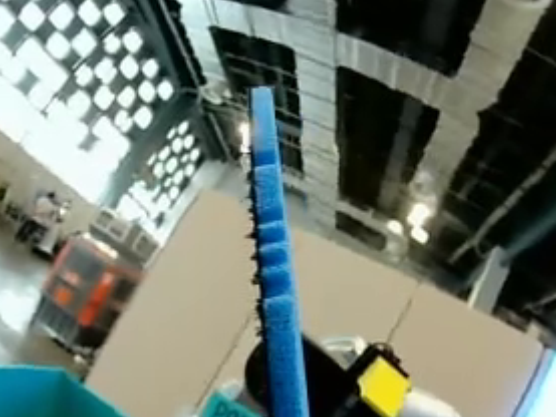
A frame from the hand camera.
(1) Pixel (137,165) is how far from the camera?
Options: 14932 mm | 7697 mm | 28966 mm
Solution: 7697 mm
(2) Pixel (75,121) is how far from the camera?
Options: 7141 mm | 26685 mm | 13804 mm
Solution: 7141 mm
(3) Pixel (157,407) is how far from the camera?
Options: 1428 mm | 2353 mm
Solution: 2353 mm
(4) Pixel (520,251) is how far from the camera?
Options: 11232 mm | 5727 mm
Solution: 5727 mm
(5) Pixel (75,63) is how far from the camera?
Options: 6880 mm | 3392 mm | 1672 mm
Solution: 6880 mm
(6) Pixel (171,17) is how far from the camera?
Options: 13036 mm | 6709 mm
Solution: 6709 mm
